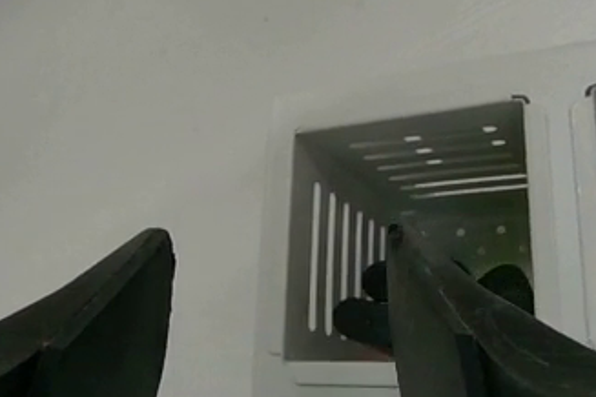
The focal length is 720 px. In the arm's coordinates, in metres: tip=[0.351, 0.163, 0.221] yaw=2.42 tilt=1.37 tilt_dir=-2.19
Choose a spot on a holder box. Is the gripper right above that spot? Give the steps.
Holder box: at (347, 374)
Spot straight below the gripper: (509, 376)
Error right in the picture ≈ -0.017 m
Error up in the picture ≈ -0.015 m
Picture right, in the arm's axes = (cos(yaw), sin(yaw)) = (cos(2.42), sin(2.42)) = (-0.751, 0.661)
Picture up, in the arm's axes = (-sin(yaw), cos(yaw)) = (-0.661, -0.751)
Move = error right * picture right + error up * picture up = -0.017 * (-0.751, 0.661) + (-0.015) * (-0.661, -0.751) = (0.023, 0.000) m
New position = tip + move = (0.351, 0.163) + (0.023, 0.000) = (0.374, 0.163) m
Distance to move = sqrt(0.023^2 + 0.000^2) = 0.023 m
Lined up (within 0.02 m)? 0.023 >= 0.02, so no
